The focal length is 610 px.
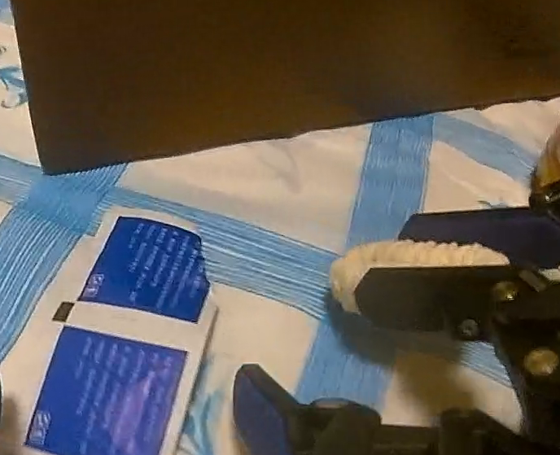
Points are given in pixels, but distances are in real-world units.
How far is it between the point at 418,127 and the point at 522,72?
0.234 feet

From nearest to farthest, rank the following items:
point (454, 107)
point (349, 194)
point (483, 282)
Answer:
point (483, 282) < point (349, 194) < point (454, 107)

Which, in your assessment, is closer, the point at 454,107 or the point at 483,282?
the point at 483,282

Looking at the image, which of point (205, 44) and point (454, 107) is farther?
point (454, 107)

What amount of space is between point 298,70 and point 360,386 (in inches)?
4.60

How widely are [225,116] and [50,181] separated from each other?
72 millimetres

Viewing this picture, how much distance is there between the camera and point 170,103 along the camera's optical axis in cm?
21.6

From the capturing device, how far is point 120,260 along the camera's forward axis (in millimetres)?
194

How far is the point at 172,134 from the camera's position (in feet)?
0.75

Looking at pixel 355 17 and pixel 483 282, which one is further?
pixel 355 17

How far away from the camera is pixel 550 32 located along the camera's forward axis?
0.888 ft

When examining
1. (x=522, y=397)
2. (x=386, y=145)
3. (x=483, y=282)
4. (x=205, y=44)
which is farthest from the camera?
(x=386, y=145)

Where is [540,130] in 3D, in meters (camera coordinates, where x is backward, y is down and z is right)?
(-0.298, -0.049, 0.141)

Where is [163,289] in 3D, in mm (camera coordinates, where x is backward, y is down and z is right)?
(-188, 19, -36)

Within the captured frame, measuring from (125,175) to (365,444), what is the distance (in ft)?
0.53

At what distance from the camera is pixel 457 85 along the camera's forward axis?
10.81 inches

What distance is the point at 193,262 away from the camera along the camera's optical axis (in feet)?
0.66

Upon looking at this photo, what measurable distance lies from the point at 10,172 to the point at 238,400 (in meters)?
0.14

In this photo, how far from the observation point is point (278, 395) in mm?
121

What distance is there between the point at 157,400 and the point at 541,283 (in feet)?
0.35

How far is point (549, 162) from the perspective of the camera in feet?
0.83

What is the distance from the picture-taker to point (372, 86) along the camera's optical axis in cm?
25.2

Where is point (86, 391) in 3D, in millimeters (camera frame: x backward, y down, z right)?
(-165, 48, -54)
